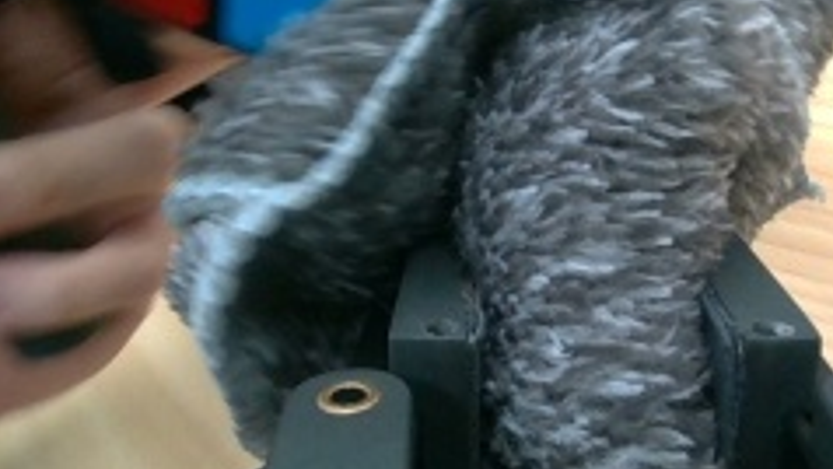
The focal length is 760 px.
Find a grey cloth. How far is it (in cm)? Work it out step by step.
Location: (540, 141)
Edges: (169, 205), (727, 247)
Size in pixels = √((727 - 169)² + (247 - 205)²) = 560 px
Physical size ≈ 6.5 cm
Depth = focal length × physical size / size in pixels = 760 × 6.5 / 560 = 8.8 cm
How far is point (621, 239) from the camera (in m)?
0.080
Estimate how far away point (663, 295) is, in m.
0.080
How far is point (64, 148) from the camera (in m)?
0.164
